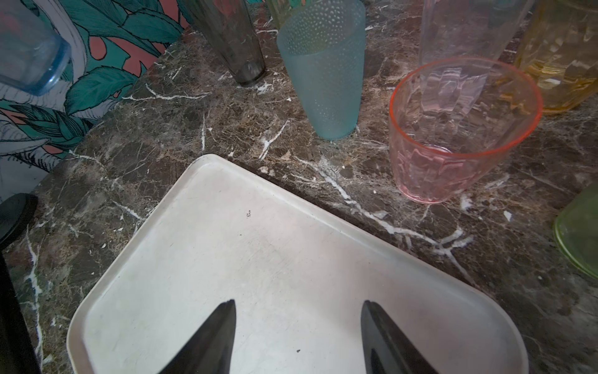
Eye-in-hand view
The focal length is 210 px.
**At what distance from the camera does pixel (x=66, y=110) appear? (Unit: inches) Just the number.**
19.5

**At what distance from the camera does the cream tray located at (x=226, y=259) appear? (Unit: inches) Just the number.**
9.5

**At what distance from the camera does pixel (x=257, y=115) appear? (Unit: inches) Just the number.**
13.3

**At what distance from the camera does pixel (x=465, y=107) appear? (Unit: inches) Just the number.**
6.8

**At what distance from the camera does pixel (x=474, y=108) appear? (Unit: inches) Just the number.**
6.6

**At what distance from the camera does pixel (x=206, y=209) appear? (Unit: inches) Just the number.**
11.0

